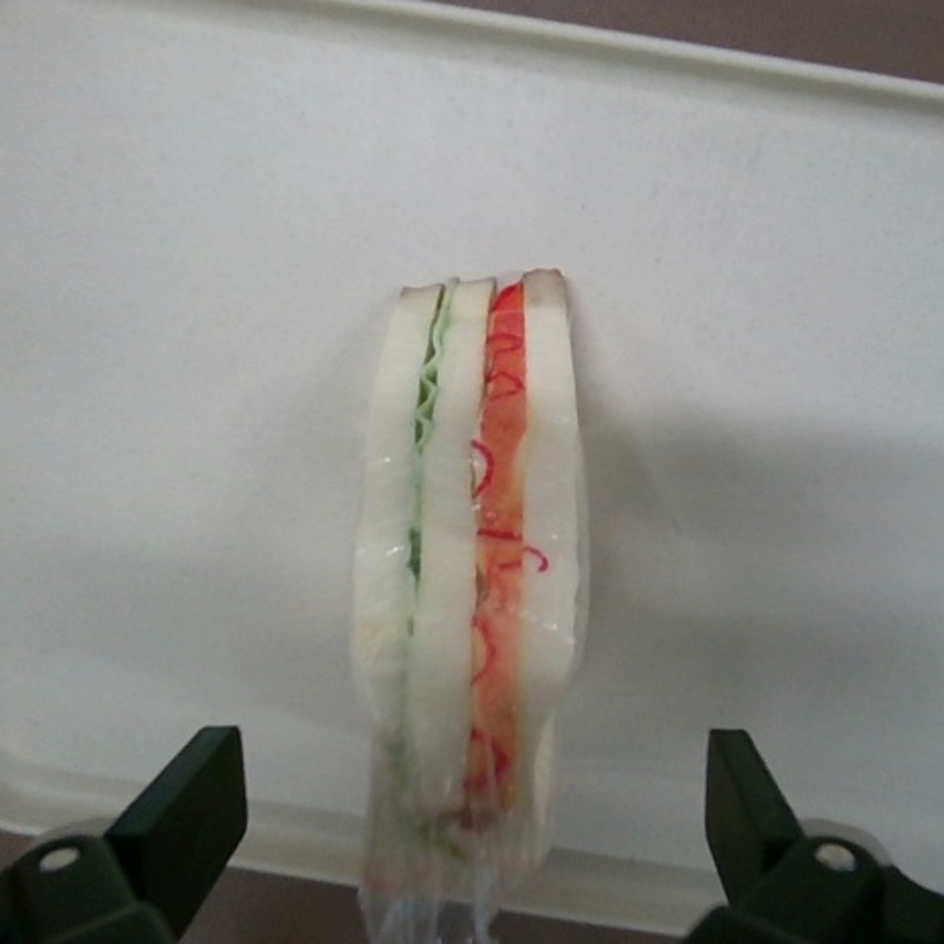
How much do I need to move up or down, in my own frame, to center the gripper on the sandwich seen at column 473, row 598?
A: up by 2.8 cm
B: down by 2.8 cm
A
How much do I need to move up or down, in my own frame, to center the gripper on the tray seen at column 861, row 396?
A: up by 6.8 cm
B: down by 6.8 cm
A
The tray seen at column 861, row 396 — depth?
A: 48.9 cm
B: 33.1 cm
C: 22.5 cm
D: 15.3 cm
C
